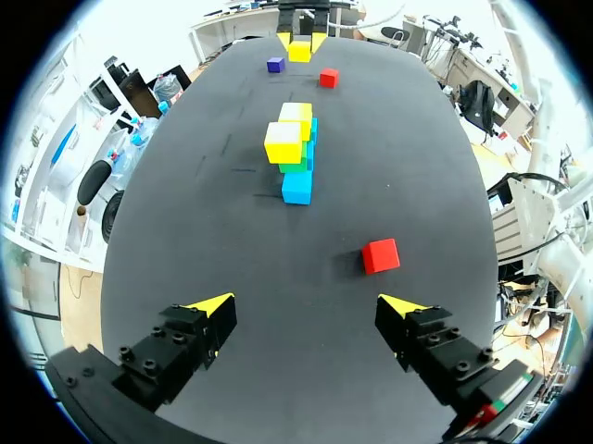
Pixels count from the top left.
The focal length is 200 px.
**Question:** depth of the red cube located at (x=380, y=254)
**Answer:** roughly 7.3 inches

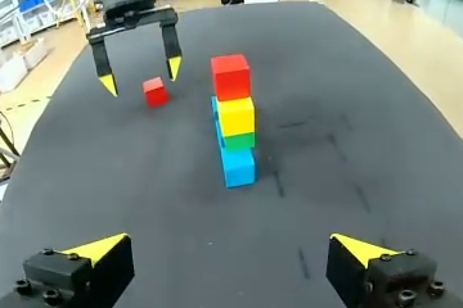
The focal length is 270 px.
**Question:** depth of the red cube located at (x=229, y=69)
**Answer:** roughly 8.7 inches

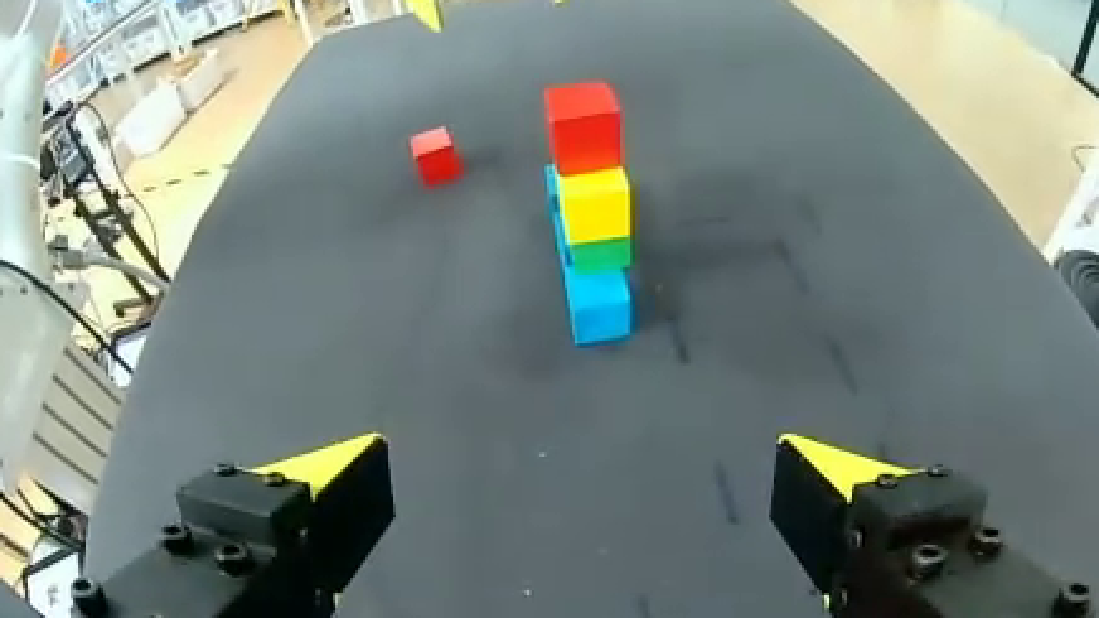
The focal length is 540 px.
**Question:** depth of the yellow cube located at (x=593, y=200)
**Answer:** roughly 9.2 inches

